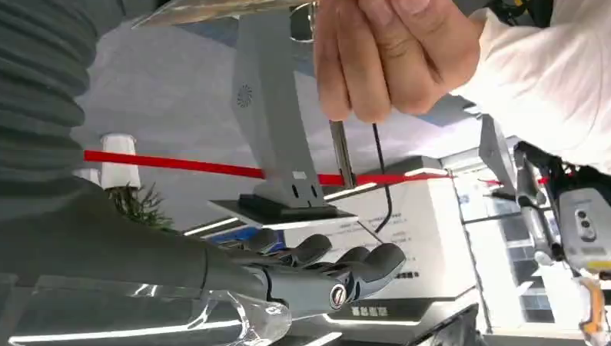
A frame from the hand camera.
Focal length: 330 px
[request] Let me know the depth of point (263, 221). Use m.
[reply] 1.01 m
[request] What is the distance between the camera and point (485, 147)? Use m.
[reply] 3.24 m
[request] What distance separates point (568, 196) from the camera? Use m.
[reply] 1.45 m
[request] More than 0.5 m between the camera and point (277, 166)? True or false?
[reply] True
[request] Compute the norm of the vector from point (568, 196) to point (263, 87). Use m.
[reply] 1.40 m
